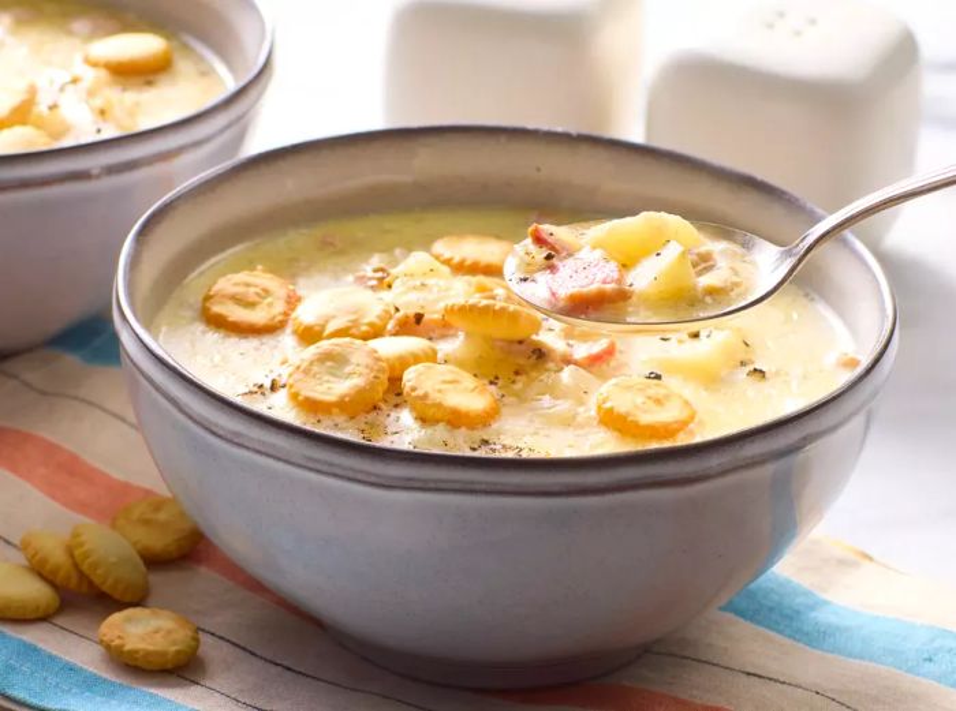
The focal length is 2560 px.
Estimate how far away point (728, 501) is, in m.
0.457
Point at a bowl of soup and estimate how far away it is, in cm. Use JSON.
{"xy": [486, 395], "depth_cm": 49.5}
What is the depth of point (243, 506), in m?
0.470
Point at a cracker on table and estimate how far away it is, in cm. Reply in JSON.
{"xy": [149, 637], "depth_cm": 49.9}
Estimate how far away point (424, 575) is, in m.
0.459
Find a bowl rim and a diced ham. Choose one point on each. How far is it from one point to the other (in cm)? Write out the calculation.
Bowl rim: at (463, 457), depth ≈ 44.4 cm
Diced ham: at (585, 280), depth ≈ 51.3 cm
Gap in the image plane ≈ 4.1 cm
Depth gap = 51.3 - 44.4 = 6.9 cm
Straight-line distance = sqrt(gap in the image plane^2 + depth gap^2) = sqrt(4.1^2 + 6.9^2) = 8.0 cm
